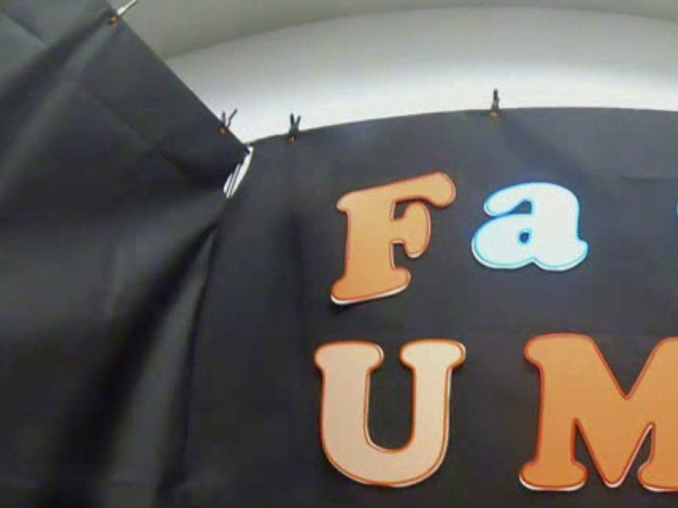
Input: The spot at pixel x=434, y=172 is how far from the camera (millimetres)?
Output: 1162mm.
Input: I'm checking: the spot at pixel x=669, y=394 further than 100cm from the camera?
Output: No.
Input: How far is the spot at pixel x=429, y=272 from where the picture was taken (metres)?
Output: 0.994m.
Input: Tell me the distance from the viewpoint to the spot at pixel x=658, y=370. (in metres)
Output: 0.702m.
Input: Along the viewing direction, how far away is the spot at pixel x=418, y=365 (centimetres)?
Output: 88.0cm.
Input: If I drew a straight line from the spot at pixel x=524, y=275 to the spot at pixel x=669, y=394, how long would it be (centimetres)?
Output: 36.0cm.
